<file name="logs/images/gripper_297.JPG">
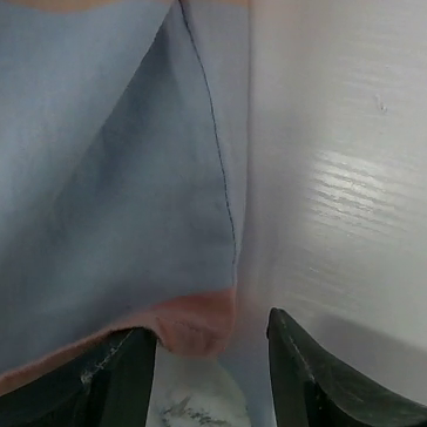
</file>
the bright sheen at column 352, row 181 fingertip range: 6.8 cm
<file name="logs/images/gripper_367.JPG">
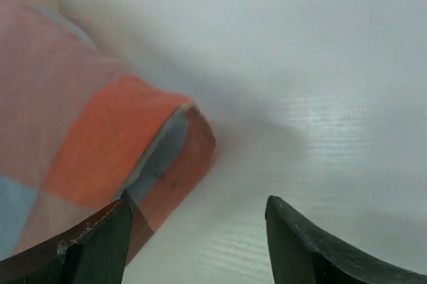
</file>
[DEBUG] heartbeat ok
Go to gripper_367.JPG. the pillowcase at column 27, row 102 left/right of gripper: Left
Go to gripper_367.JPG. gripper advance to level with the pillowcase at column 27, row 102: 6.5 cm
